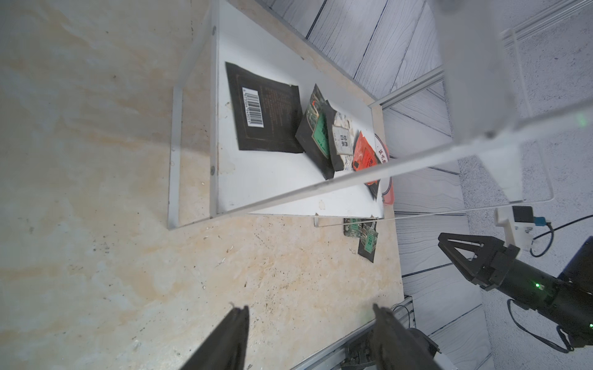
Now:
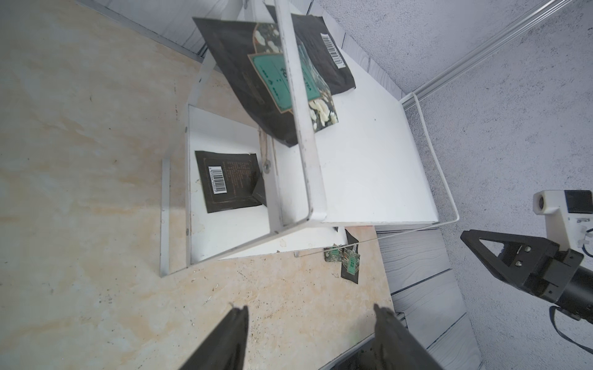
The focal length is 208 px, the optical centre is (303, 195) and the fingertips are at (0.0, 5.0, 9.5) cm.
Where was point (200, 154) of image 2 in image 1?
[232, 68]
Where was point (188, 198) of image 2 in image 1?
[215, 125]
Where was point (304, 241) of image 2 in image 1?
[341, 205]
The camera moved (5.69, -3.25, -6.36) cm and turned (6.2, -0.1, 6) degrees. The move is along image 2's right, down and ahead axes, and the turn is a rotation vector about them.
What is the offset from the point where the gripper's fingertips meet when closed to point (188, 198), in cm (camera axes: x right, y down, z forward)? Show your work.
In image 1: (215, 125)
Lens distortion: small, but non-square pixels can throw off triangulation
Depth by eye ≈ 24.6 cm
Right of the camera = (x - centre x) * depth / focal length = (188 - 303) * 24.6 / 208 = -13.6 cm
Down from the camera = (y - centre y) * depth / focal length = (198 - 195) * 24.6 / 208 = 0.4 cm
Offset = (right, down, depth) - fingertips = (-13.6, 0.4, 24.6) - (0.0, 5.0, 9.5) = (-13.6, -4.6, 15.1) cm
If I closed now, would that point be between the fingertips? no
